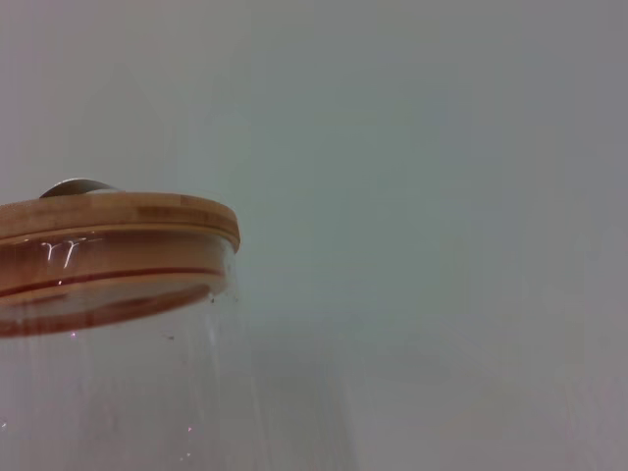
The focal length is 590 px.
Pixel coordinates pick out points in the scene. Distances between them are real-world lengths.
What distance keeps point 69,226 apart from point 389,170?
242mm

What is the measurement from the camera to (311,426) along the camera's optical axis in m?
0.40

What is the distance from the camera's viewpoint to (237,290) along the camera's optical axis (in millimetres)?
416

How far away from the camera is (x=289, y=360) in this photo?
40.4cm

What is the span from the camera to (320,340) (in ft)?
1.32

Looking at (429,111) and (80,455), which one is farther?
(429,111)

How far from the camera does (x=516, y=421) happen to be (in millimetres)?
379

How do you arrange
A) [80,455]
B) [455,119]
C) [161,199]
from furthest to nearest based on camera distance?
1. [455,119]
2. [80,455]
3. [161,199]

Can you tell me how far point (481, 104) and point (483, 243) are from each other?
97mm

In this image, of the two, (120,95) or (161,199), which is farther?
(120,95)

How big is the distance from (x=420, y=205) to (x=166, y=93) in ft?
0.68

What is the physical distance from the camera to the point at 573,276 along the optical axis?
15.19 inches

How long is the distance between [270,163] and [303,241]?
0.206ft

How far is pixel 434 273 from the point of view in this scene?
1.308 feet

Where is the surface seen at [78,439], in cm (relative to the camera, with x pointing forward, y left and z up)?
(34.5, 13.9, -11.6)

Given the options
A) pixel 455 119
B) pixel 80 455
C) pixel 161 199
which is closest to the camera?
pixel 161 199

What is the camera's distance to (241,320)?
412 millimetres

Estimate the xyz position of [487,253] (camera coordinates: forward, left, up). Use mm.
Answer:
(396, -111, -11)

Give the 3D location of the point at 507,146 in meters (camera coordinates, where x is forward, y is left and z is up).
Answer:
(0.404, -0.127, 0.061)

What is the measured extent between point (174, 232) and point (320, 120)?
0.679 feet

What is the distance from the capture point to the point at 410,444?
15.19 inches

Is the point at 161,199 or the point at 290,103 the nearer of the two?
the point at 161,199

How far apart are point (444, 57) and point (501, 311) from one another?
181 millimetres
